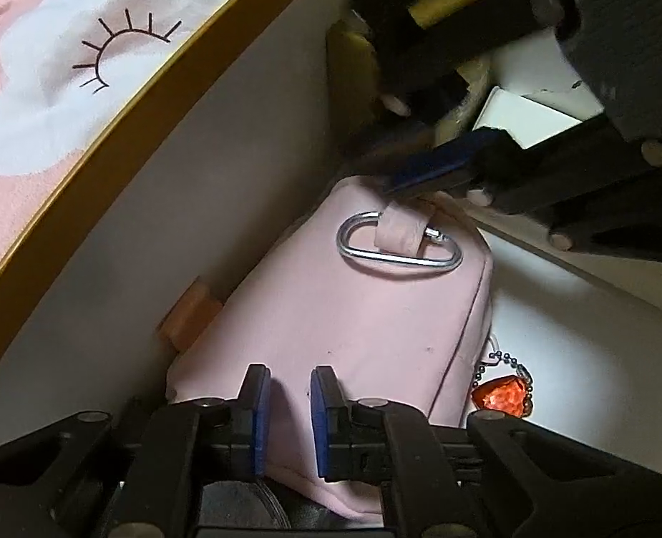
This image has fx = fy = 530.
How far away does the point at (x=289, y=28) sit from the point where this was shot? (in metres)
0.141 meters
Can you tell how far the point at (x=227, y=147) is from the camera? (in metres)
0.141 meters
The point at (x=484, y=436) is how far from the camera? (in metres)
0.089 meters
